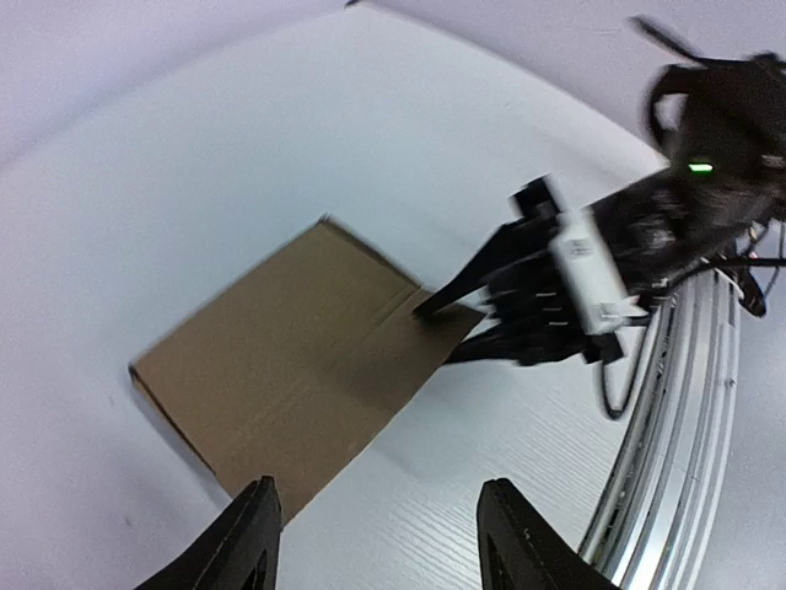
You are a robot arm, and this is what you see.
how far is the box at (301, 363) in front of gripper along the direction its pointing
Measure in centimetres. No need to be exact. Just the number.
Answer: 14
How far do I shift left or right to line up with the box at (301, 363)? Measure in centimetres. No need to be exact. Just the number. Use signs: + is right.
Answer: -5
